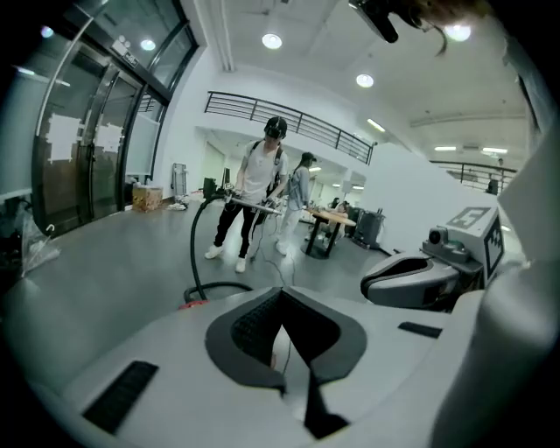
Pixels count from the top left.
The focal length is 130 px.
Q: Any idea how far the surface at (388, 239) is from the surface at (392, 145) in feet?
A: 10
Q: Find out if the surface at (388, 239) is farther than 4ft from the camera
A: Yes.
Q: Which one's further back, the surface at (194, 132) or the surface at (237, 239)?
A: surface at (194, 132)
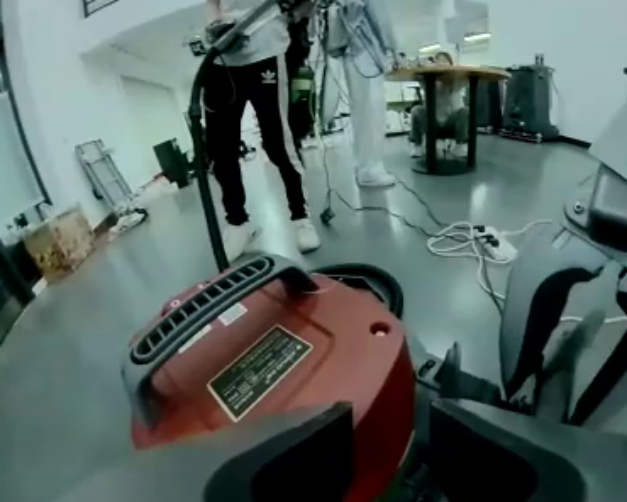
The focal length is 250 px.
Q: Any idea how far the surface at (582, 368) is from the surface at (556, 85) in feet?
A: 14
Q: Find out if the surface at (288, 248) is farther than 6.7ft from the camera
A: No.
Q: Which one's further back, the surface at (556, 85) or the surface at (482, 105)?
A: surface at (482, 105)
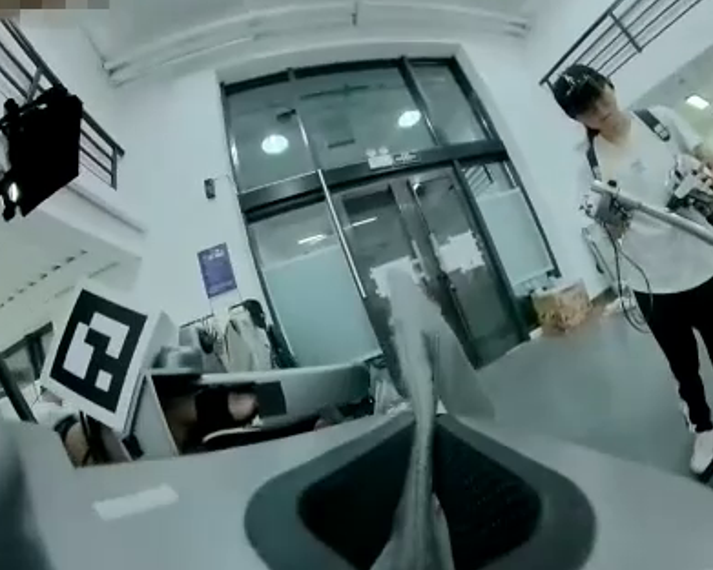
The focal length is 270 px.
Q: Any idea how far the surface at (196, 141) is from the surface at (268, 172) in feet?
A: 3
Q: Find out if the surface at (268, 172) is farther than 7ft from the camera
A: Yes.
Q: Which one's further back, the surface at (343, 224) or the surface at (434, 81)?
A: surface at (434, 81)
